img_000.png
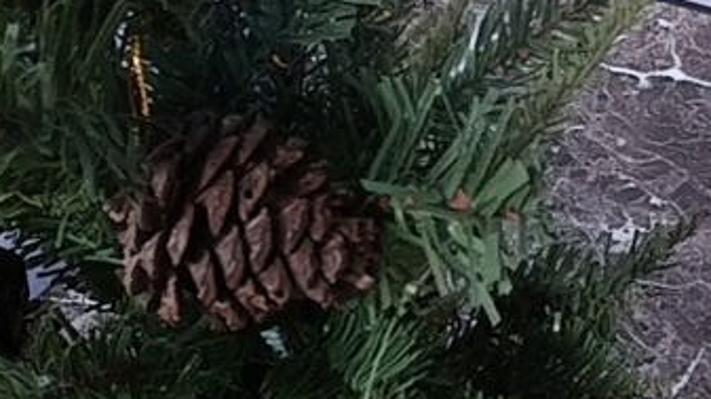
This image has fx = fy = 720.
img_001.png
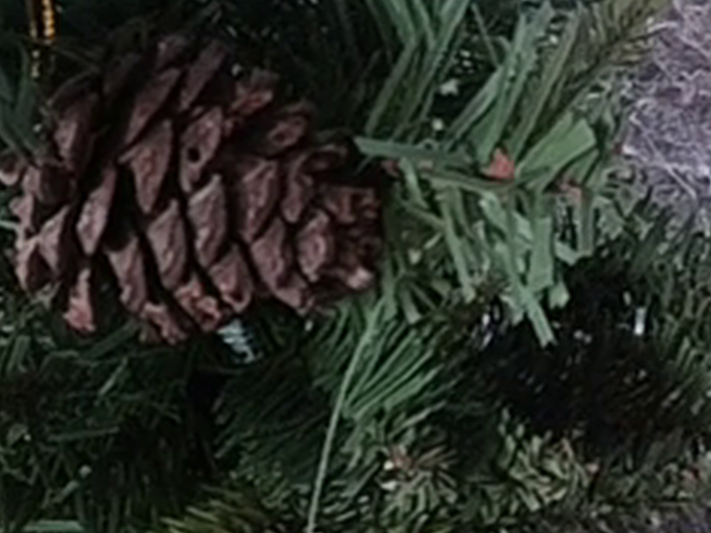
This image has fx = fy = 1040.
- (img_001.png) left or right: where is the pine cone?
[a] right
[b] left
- b
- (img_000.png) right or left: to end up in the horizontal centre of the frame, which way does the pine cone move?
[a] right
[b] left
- a
